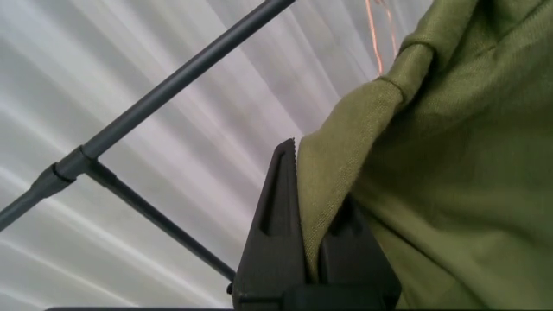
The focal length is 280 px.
camera range to the spot at column 173, row 292 = 1343 millimeters
front-most of the spot at column 301, row 15, the spot at column 135, row 274 = the spot at column 301, row 15
viewer distance to the spot at column 223, row 124 = 1070 millimeters
the spot at column 280, row 98 camera depth = 1095 millimeters
sensor-to-spot at column 91, row 250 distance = 1127 millimeters
the spot at column 172, row 110 z-depth = 1000 millimeters
